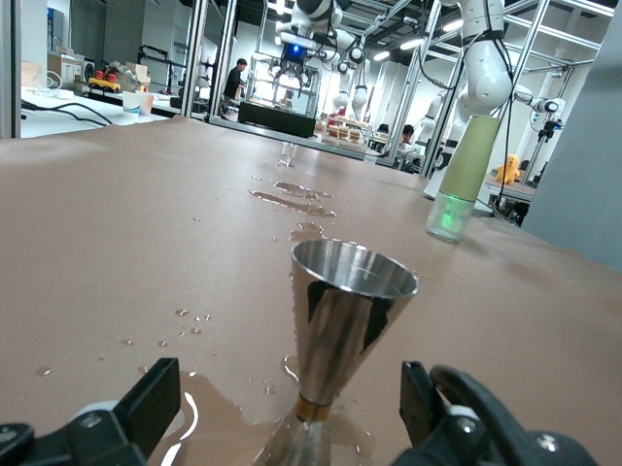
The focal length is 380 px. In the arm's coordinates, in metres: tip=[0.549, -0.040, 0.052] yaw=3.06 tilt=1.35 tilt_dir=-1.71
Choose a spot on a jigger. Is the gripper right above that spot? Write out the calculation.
Jigger: pixel (335, 311)
Going straight down, the gripper lands at: (290, 379)
Error right in the picture ≈ 0.005 m
Error up in the picture ≈ -0.029 m (measured parallel to the ground, though from here the point appears above the landing spot)
Picture right, in the arm's axes = (cos(yaw), sin(yaw)) = (cos(3.06), sin(3.06)) = (-0.997, 0.082)
Picture up, in the arm's axes = (-sin(yaw), cos(yaw)) = (-0.082, -0.997)
Move = error right · picture right + error up · picture up = 0.005 · (-0.997, 0.082) + (-0.029) · (-0.082, -0.997) = (-0.003, 0.029) m
Goal = tip + move = (0.549, -0.040) + (-0.003, 0.029) = (0.546, -0.011) m
Distance to move = √((-0.003)² + 0.029²) = 0.029 m
Lined up (within 0.02 m)? 0.029 ≥ 0.02, so no
